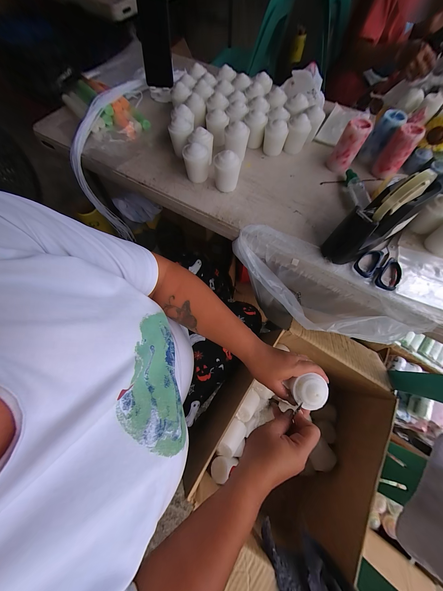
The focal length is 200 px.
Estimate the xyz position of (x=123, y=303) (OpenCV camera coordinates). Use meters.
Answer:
(-0.105, 0.008, 0.216)

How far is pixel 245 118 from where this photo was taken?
48.4 cm

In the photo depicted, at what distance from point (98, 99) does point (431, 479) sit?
3.688 feet

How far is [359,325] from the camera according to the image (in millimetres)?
396

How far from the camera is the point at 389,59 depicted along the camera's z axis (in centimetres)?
85.5

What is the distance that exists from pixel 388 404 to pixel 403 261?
0.997 feet

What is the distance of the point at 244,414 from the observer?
475mm

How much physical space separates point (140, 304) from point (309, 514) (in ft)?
1.924

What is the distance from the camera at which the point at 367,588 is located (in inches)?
13.37

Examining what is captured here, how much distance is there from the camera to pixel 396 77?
0.912m

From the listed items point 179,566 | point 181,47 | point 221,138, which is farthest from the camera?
point 181,47

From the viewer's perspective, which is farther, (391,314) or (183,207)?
(183,207)

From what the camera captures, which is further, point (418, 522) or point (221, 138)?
point (221, 138)

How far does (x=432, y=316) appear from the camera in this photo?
1.155 ft

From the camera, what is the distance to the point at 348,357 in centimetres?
45.9

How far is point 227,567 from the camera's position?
216 millimetres

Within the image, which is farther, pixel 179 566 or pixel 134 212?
pixel 134 212

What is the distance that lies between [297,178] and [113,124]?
20.66 inches

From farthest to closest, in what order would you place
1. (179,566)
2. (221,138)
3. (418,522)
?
1. (221,138)
2. (418,522)
3. (179,566)

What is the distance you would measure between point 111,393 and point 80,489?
0.212ft

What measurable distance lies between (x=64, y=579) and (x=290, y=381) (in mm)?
308

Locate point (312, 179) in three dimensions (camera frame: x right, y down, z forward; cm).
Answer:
(22.5, -28.7, 49.7)

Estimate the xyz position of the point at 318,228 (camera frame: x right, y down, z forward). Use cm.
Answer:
(20.9, -14.3, 43.3)
